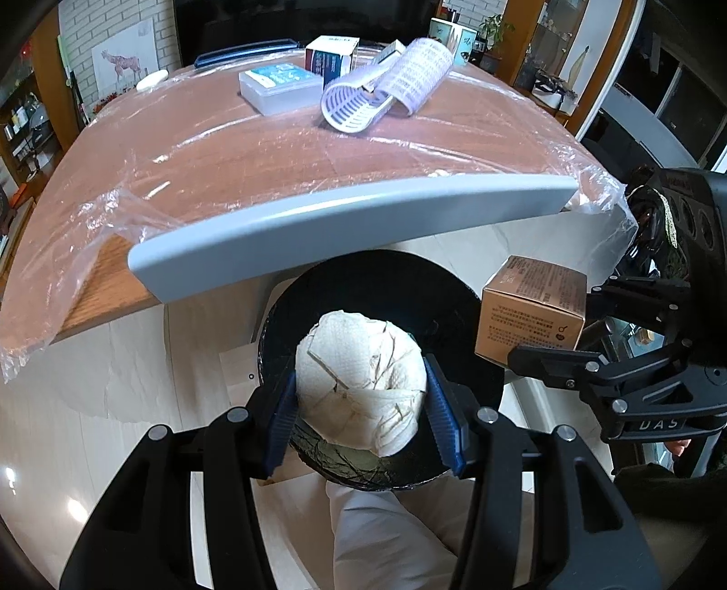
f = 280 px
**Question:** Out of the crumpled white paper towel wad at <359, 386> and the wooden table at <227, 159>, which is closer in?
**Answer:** crumpled white paper towel wad

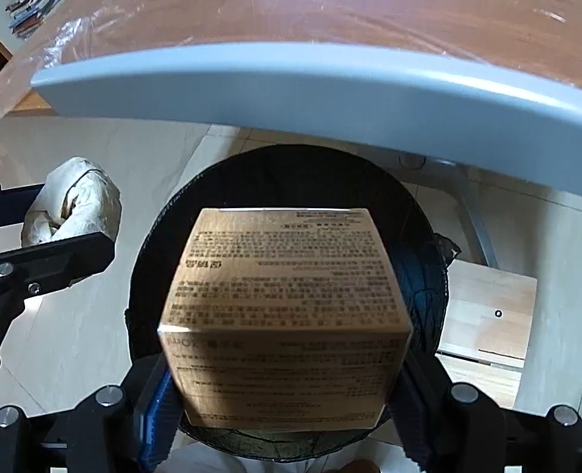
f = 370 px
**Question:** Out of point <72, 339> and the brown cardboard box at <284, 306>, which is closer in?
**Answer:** brown cardboard box at <284, 306>

